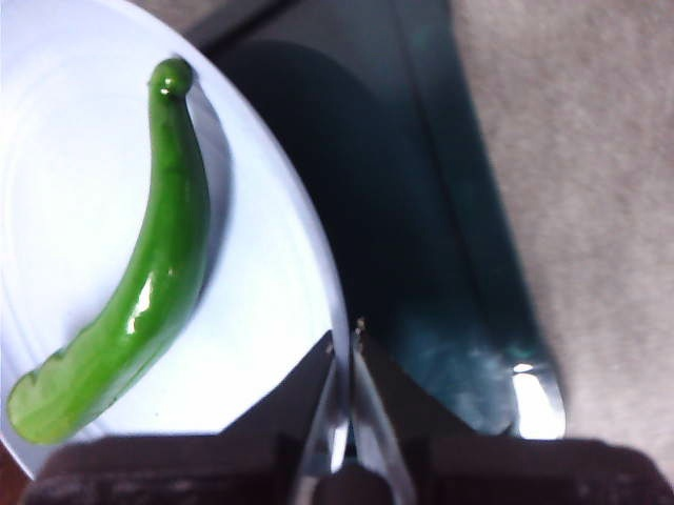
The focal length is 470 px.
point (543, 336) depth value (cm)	13.1
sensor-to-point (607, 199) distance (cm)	12.0
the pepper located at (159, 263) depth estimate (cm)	14.5
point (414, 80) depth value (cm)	13.5
